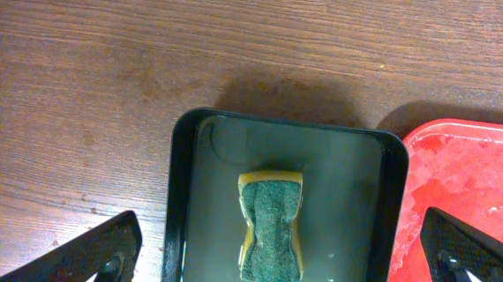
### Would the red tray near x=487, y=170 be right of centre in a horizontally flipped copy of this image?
no

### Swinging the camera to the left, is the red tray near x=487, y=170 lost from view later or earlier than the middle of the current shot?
earlier

